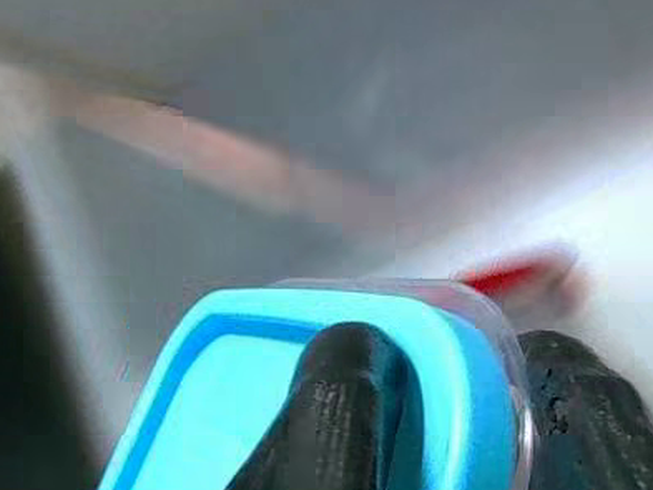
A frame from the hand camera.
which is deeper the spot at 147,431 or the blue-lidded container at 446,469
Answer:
spot at 147,431
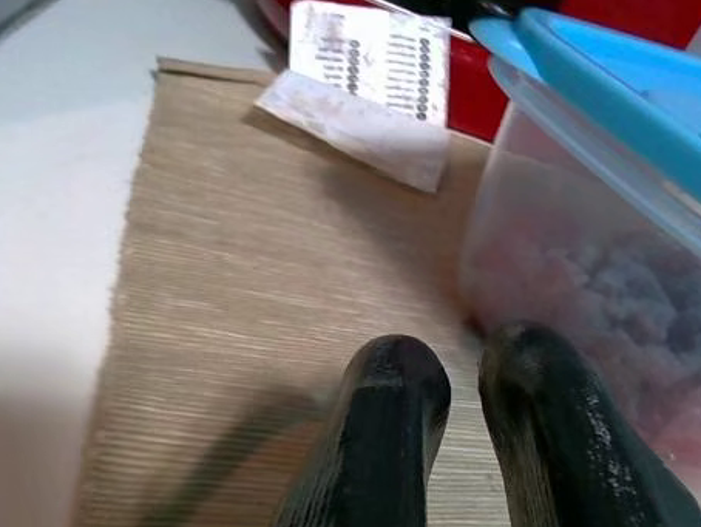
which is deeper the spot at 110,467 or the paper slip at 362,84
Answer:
paper slip at 362,84
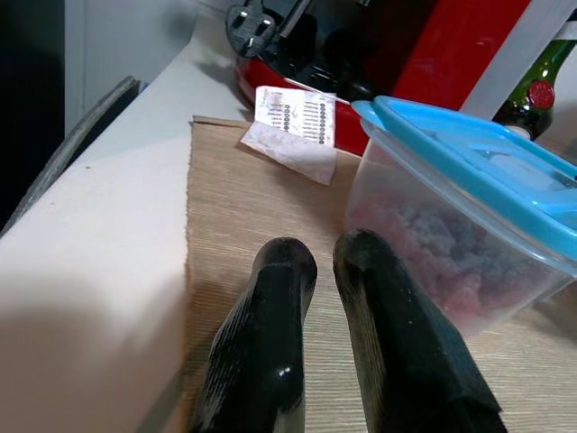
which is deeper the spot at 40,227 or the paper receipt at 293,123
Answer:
paper receipt at 293,123
